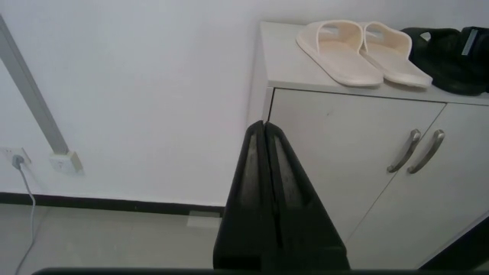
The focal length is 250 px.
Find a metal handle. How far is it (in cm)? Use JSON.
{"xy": [438, 136], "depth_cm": 34.7}
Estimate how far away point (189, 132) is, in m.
0.677
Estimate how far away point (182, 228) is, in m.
0.869
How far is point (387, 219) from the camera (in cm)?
49.5
